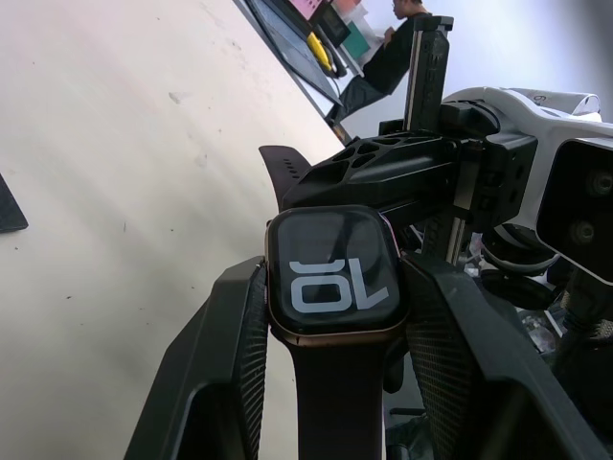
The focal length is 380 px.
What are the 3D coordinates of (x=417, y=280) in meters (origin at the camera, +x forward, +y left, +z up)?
(0.086, -0.026, -0.011)

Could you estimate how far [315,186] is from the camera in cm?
11.8

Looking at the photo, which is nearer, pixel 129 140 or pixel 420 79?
pixel 420 79

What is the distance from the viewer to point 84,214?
0.164m

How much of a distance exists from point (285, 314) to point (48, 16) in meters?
0.243

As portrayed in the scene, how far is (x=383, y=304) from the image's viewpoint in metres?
0.087

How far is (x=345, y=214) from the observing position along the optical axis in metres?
0.105

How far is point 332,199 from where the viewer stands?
11.6 centimetres

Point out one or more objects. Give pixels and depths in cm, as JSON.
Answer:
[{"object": "watch", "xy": [332, 272], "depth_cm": 9.3}]

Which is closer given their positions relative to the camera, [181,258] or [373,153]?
[373,153]

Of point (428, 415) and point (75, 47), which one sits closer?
point (428, 415)

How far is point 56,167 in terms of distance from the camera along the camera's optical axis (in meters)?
0.165

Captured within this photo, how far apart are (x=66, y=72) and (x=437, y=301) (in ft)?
0.745

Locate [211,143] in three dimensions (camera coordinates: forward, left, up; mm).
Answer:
(288, 70, 67)

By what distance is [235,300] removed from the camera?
0.249ft

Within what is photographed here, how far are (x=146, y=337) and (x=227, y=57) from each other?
0.366m

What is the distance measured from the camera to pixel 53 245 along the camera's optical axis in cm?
14.5

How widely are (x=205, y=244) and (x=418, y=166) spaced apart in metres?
0.135
